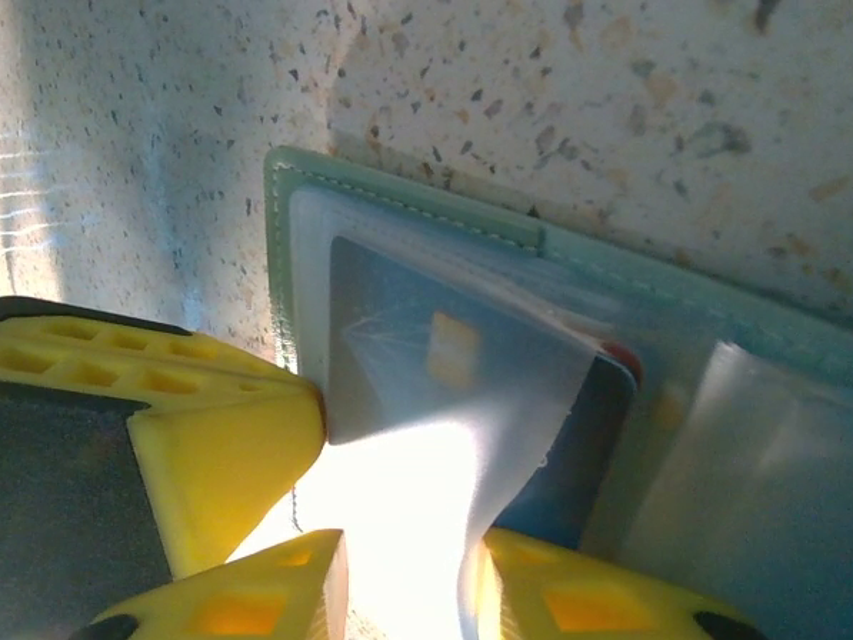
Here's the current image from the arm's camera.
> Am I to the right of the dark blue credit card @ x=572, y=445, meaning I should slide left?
no
